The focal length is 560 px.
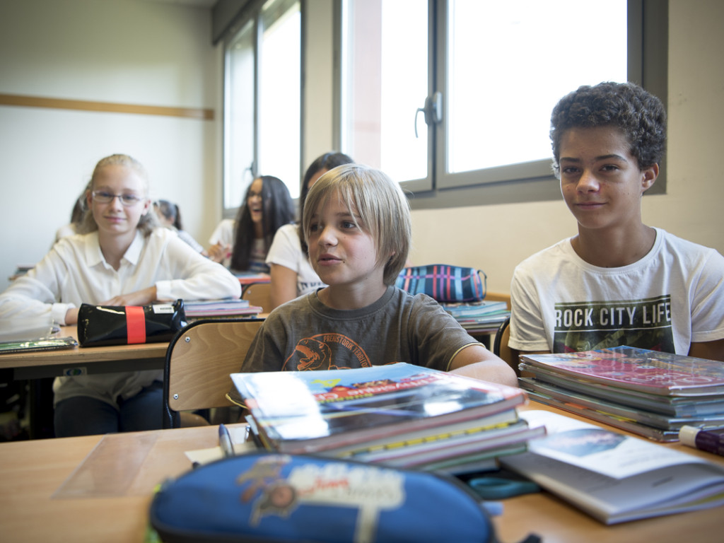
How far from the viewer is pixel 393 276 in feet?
4.21

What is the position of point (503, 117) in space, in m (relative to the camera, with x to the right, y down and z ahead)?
(0.67, -0.73, 2.66)

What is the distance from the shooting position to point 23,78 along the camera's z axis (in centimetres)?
627

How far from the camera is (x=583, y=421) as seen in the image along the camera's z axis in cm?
82

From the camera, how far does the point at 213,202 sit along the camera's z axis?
711 centimetres

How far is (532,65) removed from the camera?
8.06 ft

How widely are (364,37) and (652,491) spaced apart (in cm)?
381

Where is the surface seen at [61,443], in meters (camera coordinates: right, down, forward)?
(-0.42, 0.24, 0.77)

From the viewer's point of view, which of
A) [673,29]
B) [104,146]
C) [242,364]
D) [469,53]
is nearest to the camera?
[242,364]

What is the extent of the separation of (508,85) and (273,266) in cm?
138

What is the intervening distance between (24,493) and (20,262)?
22.4 feet

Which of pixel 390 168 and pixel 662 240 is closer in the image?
pixel 662 240

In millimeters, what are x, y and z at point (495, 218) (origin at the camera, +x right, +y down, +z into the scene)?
(606, -241, 2525)

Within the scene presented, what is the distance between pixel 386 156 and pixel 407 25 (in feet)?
2.62

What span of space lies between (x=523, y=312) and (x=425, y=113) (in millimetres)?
1865

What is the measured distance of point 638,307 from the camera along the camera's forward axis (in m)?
1.33

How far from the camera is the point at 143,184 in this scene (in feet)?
7.14

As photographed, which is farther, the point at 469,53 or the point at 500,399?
the point at 469,53

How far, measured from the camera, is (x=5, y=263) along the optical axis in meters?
6.36

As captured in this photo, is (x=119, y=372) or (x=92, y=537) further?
(x=119, y=372)

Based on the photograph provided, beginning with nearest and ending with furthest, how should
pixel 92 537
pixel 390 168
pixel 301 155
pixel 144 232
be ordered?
1. pixel 92 537
2. pixel 144 232
3. pixel 390 168
4. pixel 301 155

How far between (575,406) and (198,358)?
0.84 meters

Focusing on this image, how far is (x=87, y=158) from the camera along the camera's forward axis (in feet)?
21.5
